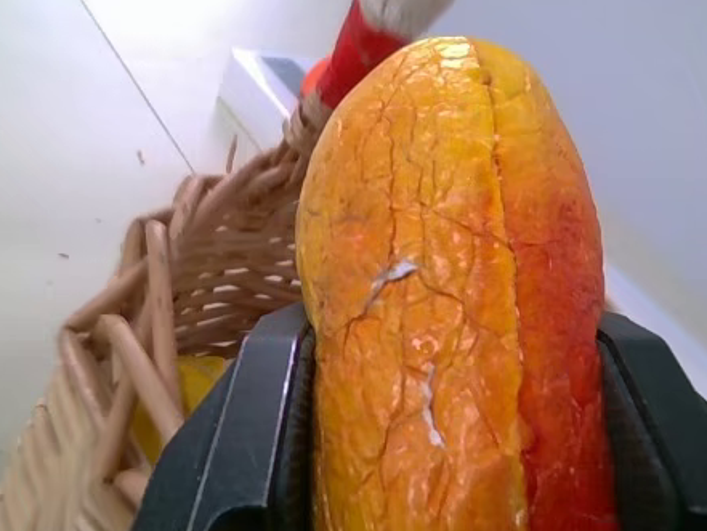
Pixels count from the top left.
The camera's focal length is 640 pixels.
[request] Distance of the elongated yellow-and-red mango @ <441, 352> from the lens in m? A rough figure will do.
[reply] Somewhere near 0.06 metres.
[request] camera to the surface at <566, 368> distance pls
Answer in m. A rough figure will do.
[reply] Estimated at 0.07 metres.
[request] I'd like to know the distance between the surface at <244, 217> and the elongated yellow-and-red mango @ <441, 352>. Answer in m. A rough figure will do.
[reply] ~0.12 metres
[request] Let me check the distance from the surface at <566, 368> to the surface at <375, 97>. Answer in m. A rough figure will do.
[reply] The distance is about 0.05 metres.
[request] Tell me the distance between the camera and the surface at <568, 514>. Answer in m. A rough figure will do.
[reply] Its depth is about 0.06 metres.
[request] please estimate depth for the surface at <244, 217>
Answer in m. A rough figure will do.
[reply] 0.18 metres.
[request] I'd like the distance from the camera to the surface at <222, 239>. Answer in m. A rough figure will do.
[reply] The camera is 0.17 metres from the surface at <222, 239>.
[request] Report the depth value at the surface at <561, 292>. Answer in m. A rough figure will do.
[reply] 0.07 metres from the camera.
